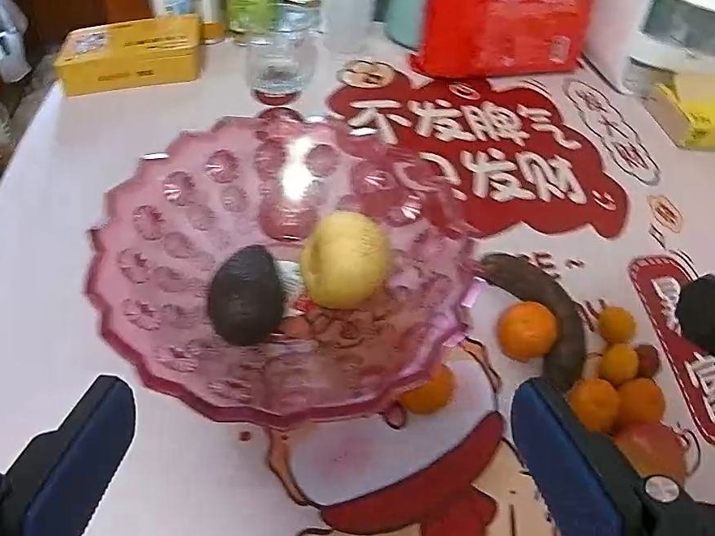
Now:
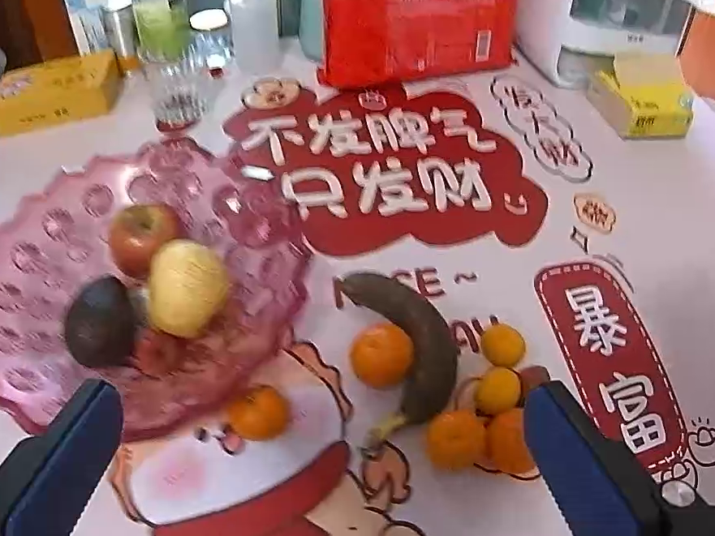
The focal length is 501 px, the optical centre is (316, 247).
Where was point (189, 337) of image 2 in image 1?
[346, 311]
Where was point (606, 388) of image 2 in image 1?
[690, 366]
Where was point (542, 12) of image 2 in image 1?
[612, 24]
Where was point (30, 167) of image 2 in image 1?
[114, 128]
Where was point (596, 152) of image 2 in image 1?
[658, 157]
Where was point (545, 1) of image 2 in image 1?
[617, 14]
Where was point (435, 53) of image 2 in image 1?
[521, 52]
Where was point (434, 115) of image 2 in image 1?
[522, 111]
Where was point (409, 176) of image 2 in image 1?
[512, 166]
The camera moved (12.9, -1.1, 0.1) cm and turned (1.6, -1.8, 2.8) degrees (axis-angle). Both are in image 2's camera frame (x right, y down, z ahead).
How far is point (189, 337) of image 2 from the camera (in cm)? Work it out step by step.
Same point in image 1: (346, 311)
Lens distortion: small
Corrected for the turn = (346, 311) rotated by (-1.6, 1.8, -2.8) degrees = (365, 324)
Disparity in x = 365 - 189 = 176 px
Pixels from centre = 365 - 316 = 49 px
Depth = (focal length · move right - pixels from centre · move ahead) / disparity = (501 · 12.9 - 49 · 0.1) / 176 = (6462.9 - 4.9) / 176 = 6458 / 176 = 36.7 cm
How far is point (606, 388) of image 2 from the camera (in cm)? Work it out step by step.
Same point in image 1: (690, 366)
Lens distortion: too large to triangulate
Depth ≈ 34.2 cm
